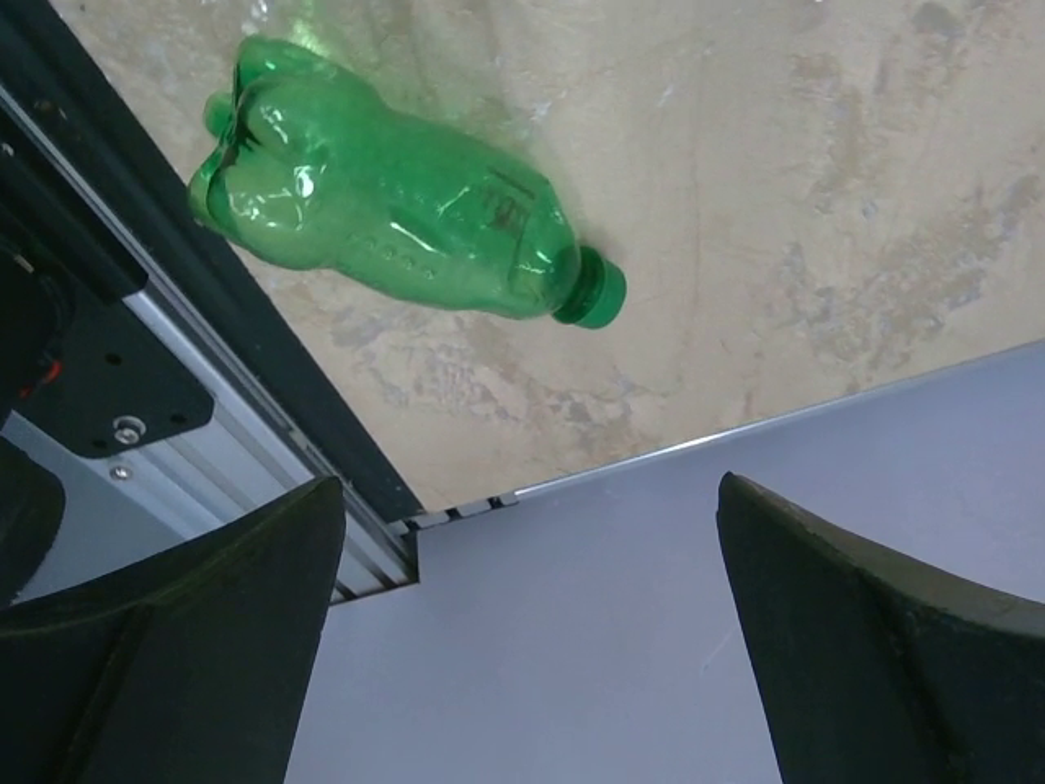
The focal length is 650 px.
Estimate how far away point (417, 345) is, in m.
0.299
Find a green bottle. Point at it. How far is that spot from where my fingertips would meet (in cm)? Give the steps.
Where the fingertips would meet: pixel (529, 479), depth ≈ 14.9 cm
Green bottle: pixel (320, 178), depth ≈ 16.7 cm
Forward = object depth − fingertip depth = 16.7 − 14.9 = 1.8 cm
Right of the fingertips ≈ -5.5 cm
Down from the fingertips ≈ -7.6 cm
Distance = √(forward² + right² + down²) = √(1.8² + (-5.5)² + (-7.6)²) = 9.6 cm
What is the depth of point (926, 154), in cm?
26.5
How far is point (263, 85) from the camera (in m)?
0.162
